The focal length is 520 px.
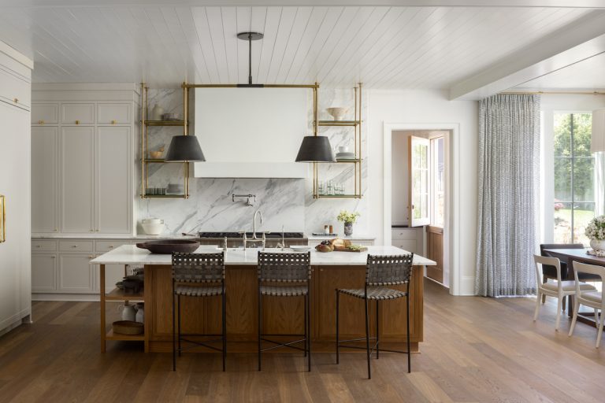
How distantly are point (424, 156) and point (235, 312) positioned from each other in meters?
4.78

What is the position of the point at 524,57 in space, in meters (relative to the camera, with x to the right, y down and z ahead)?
(2.21, -1.43, 5.16)

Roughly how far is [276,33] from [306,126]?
227cm

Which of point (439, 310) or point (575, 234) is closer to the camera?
point (439, 310)

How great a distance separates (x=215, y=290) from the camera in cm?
414

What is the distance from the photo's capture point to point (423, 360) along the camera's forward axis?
4312mm

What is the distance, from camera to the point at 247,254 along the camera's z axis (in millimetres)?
4770

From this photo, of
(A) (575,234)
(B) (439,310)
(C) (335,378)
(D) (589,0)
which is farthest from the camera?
(A) (575,234)

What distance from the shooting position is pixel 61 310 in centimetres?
605

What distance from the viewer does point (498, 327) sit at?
5.36 metres

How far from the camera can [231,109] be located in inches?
261

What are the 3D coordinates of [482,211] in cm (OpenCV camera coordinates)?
(241, 13, 691)

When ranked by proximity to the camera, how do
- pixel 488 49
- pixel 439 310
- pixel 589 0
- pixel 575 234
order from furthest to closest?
pixel 575 234 → pixel 439 310 → pixel 488 49 → pixel 589 0

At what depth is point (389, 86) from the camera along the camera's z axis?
6.82m

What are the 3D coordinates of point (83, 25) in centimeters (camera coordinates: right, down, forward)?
(-184, -148, 434)

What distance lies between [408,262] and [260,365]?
56.2 inches

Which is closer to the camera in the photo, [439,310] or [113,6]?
[113,6]

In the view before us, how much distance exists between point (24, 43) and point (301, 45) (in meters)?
2.58

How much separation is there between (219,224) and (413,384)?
3.91 metres

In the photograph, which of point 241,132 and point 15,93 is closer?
point 15,93

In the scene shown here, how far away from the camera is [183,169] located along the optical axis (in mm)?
6977

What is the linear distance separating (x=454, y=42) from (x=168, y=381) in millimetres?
3806

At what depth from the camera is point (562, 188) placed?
7312mm
